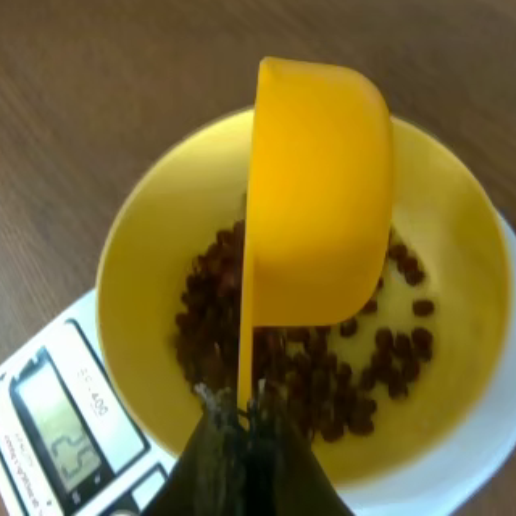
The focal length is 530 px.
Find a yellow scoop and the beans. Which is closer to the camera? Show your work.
Yellow scoop: pixel (318, 178), depth ≈ 11.0 cm
Beans: pixel (220, 315), depth ≈ 18.5 cm
Depths: 11.0 < 18.5
Closer to the camera: yellow scoop
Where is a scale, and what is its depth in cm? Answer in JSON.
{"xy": [58, 429], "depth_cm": 20.9}
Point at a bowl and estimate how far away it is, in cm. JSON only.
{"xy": [139, 242], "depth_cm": 17.5}
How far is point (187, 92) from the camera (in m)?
0.31
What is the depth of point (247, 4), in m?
0.34
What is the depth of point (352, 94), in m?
0.12
